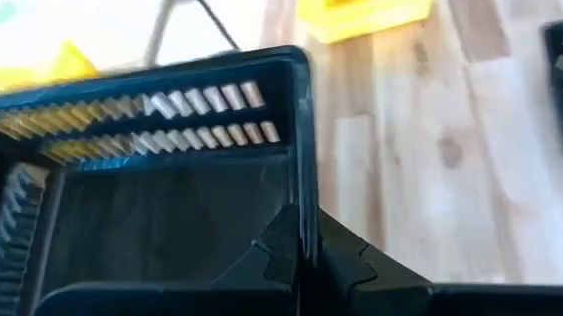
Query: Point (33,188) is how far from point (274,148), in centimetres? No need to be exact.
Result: Around 14 cm
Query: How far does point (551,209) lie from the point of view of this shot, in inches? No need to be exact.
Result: Around 10 in
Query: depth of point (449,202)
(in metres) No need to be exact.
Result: Around 0.29 m
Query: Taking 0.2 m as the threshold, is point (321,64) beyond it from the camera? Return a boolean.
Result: True
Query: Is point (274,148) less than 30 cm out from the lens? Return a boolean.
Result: True
